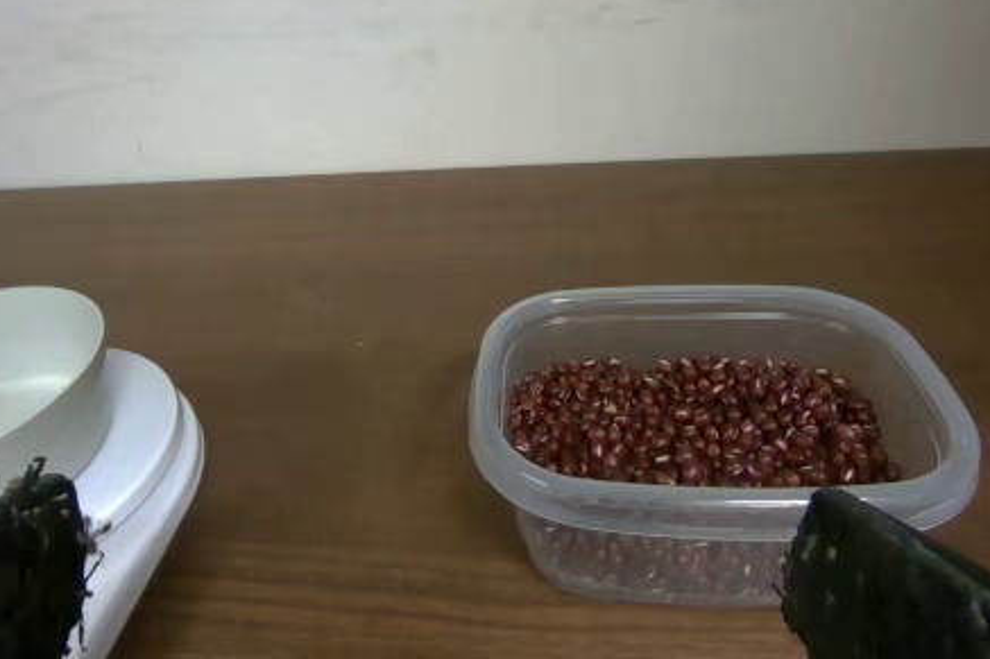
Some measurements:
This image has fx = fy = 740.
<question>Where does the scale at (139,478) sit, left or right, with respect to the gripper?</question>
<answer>The scale at (139,478)? left.</answer>
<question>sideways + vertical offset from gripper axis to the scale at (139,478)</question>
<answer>The gripper should go 12.4cm to the left and 13.3cm down.</answer>
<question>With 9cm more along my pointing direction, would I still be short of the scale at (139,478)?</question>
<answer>yes</answer>
